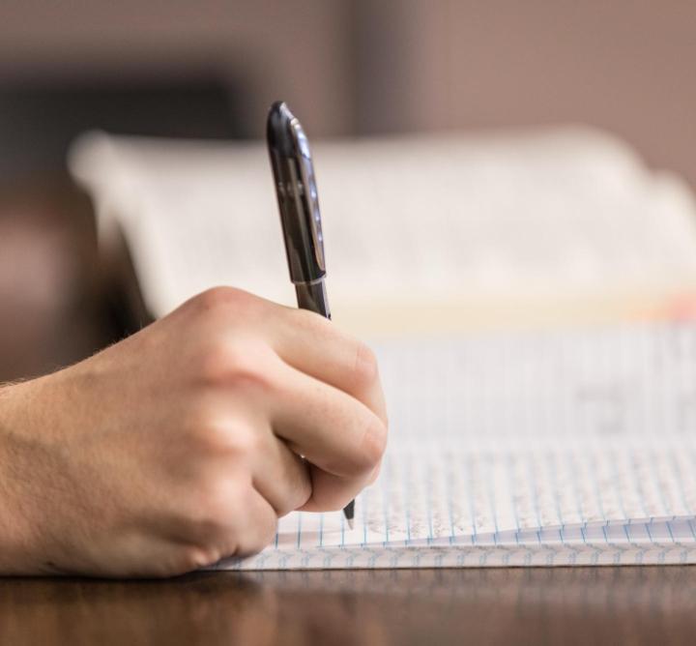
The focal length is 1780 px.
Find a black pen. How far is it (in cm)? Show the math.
Position in the image: (298, 215)
Opposite edges: (280, 102), (350, 525)
Size in the image = √((350 - 280)² + (525 - 102)²) = 429 px
Actual size ≈ 13.6 cm
Depth = focal length × actual size / size in the image = 1780 × 13.6 / 429 = 56.4 cm
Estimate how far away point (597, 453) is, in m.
0.66
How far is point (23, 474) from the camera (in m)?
0.56
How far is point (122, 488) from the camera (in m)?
0.54
